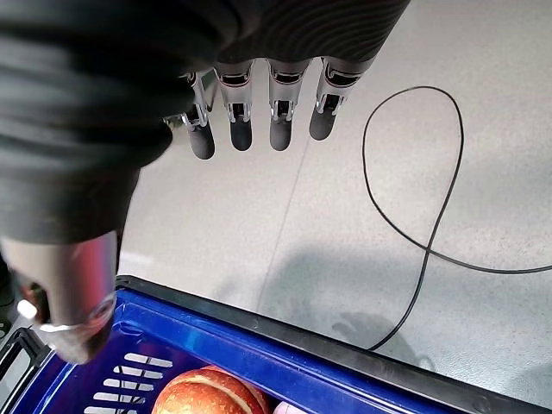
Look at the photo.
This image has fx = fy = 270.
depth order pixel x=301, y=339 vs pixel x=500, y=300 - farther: Pixel x=500, y=300.
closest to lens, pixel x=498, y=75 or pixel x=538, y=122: Pixel x=538, y=122.
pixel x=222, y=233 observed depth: 32.7 in.
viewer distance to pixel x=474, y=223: 19.5 in.
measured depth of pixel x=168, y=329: 9.0 in.
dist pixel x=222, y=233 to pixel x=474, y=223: 23.9 in.
